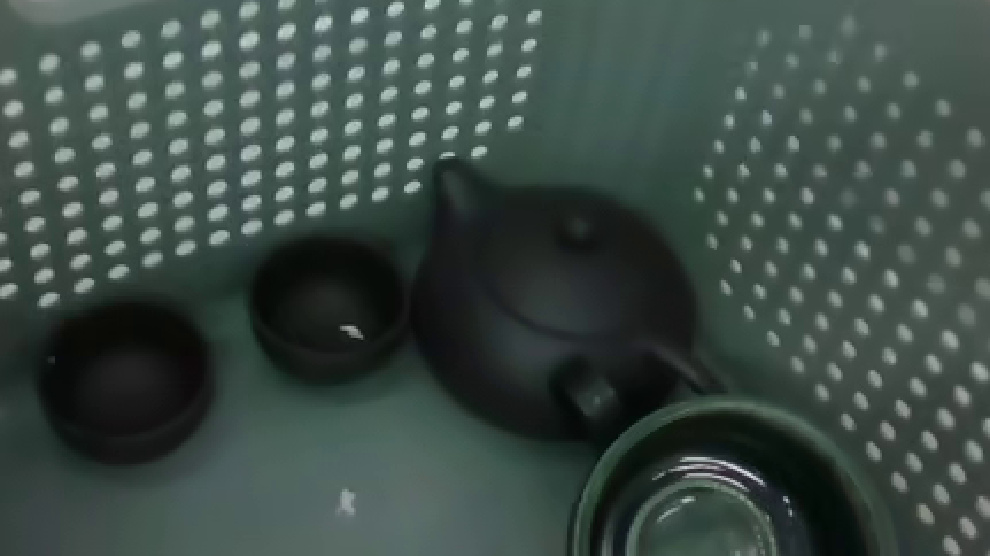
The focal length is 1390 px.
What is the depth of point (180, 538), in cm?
36.7
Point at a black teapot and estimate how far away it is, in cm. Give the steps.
Position in the image: (557, 304)
Endpoints: (417, 279), (689, 344)
Span in the image = sqrt((689 - 417)**2 + (344 - 279)**2) = 280 px
Real span ~ 7.6 cm
Depth = focal length * real span / span in the image = 1390 * 7.6 / 280 = 37.7 cm
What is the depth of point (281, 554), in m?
0.366
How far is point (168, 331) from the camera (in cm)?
38.7
